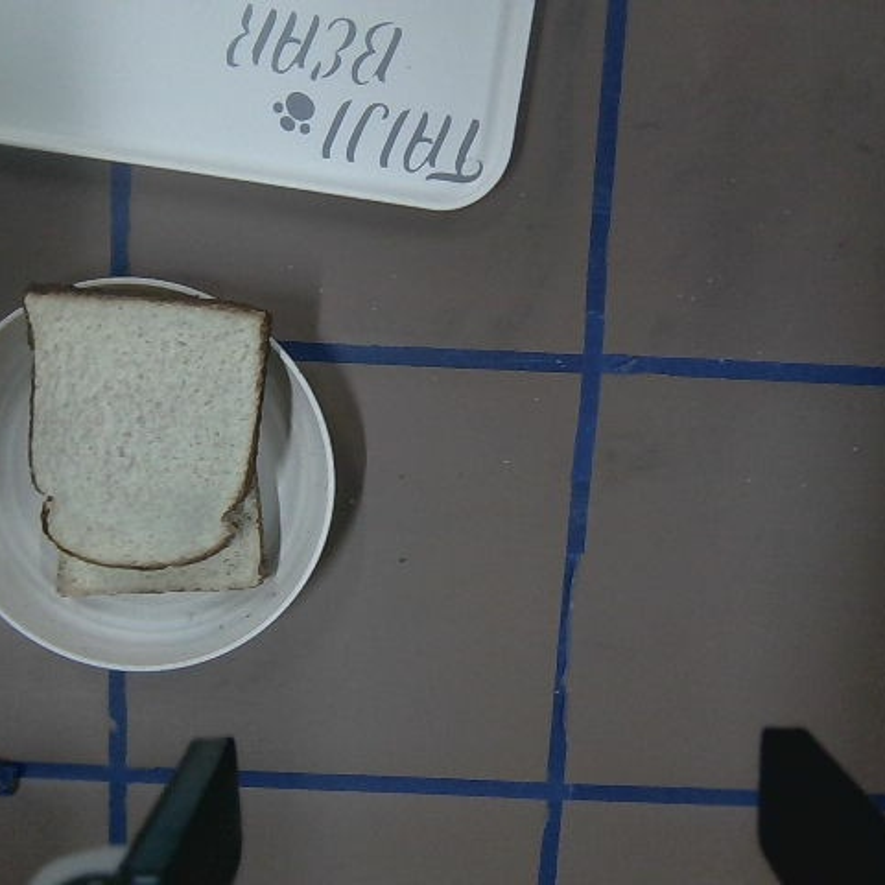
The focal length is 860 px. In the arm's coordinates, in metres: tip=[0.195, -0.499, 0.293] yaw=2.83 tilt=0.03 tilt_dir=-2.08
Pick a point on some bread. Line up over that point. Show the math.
Bread: pixel (150, 382)
Where the gripper would land: (450, 506)
Error right in the picture ≈ -0.141 m
Error up in the picture ≈ 0.069 m
Picture right, in the arm's axes = (cos(yaw), sin(yaw)) = (cos(2.83), sin(2.83)) = (-0.952, 0.307)
Picture up, in the arm's axes = (-sin(yaw), cos(yaw)) = (-0.307, -0.952)
Move = error right * picture right + error up * picture up = -0.141 * (-0.952, 0.307) + 0.069 * (-0.307, -0.952) = (0.113, -0.109) m
New position = tip + move = (0.195, -0.499) + (0.113, -0.109) = (0.308, -0.608) m
Length of the move = sqrt(0.113^2 + (-0.109)^2) = 0.157 m
Lined up before moving (within 0.02 m)? 0.157 >= 0.02, so no
